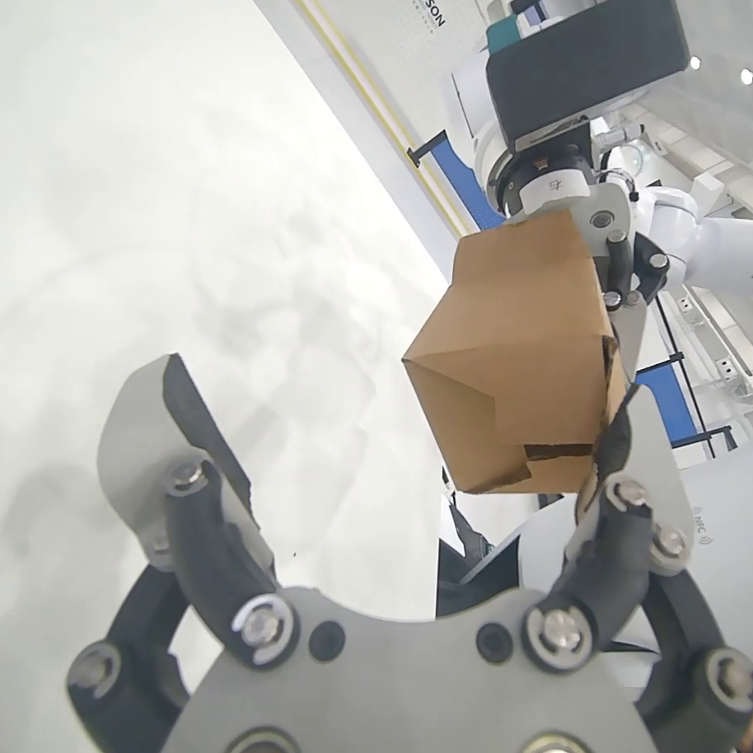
30 millimeters of clearance, enough for the brown carton?
A. No
B. Yes
Answer: A
